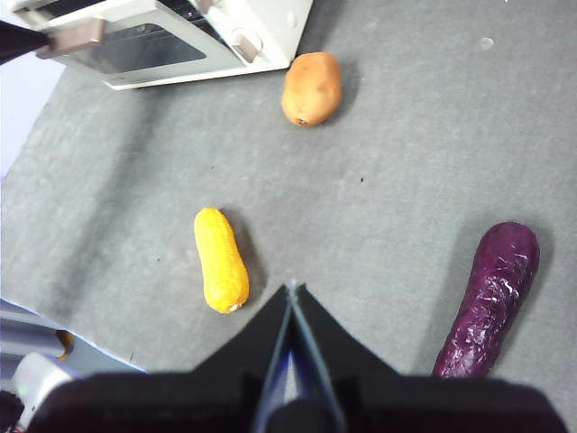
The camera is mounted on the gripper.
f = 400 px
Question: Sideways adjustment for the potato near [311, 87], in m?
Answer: Right: 0.018 m

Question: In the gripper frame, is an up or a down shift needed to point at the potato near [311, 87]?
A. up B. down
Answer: A.

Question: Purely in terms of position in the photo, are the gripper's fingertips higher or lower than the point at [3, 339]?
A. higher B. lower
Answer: A.

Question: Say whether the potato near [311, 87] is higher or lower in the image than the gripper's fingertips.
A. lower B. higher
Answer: B.

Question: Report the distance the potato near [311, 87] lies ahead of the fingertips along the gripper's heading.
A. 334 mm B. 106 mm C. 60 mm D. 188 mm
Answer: A.

